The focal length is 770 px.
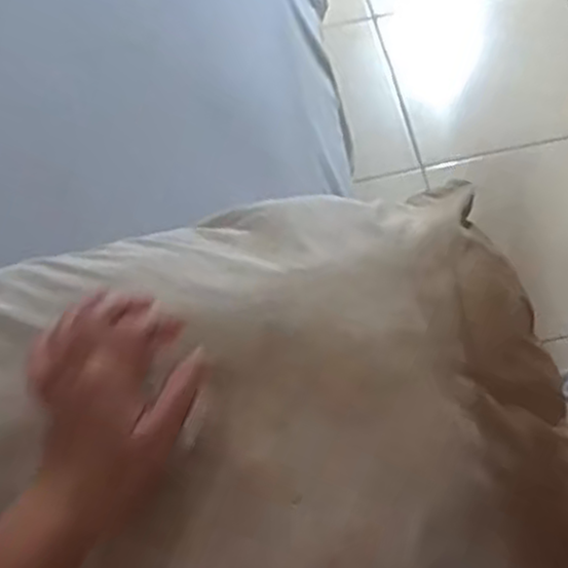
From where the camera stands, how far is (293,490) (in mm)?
468

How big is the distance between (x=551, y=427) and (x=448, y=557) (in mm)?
153

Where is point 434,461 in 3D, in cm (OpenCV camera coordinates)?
(9.7, 11.4, 47.9)

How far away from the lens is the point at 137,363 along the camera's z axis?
45.1 cm

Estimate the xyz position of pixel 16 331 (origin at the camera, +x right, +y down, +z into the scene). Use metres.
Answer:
(-0.182, 0.035, 0.539)

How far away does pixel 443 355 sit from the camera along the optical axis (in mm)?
514

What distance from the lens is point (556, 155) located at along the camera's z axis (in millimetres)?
1412

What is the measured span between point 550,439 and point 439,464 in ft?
0.439

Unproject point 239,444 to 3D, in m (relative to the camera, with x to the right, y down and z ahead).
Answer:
(-0.028, 0.103, 0.482)

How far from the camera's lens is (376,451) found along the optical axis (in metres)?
0.472

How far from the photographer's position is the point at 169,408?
44.5cm

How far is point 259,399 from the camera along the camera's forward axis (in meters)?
0.492

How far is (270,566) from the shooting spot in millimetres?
454

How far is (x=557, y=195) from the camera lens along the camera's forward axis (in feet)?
4.484

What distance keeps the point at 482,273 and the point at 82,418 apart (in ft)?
1.057
